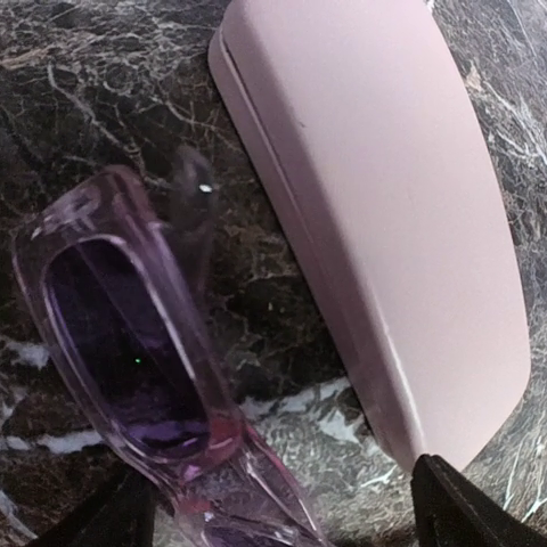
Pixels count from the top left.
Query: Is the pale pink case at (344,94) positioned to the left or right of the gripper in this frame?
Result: right
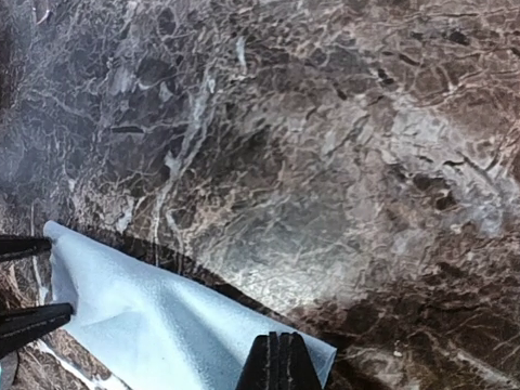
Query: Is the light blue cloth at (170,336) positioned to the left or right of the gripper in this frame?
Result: left
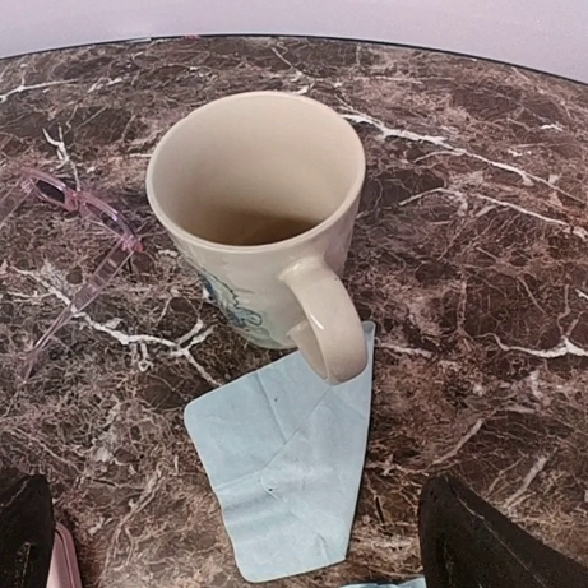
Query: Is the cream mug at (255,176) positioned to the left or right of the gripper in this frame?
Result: right
